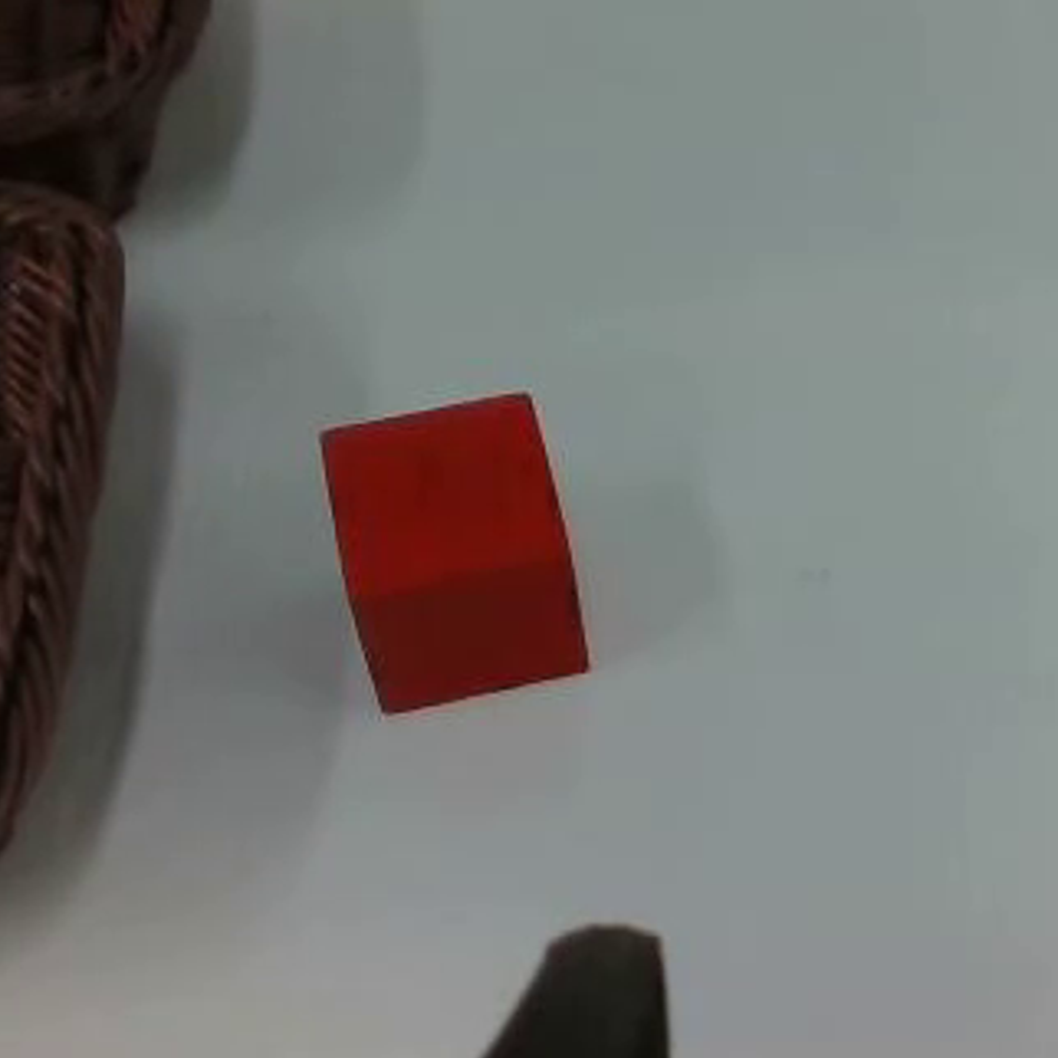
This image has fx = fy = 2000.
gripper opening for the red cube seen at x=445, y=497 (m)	0.05
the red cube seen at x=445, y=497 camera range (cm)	44
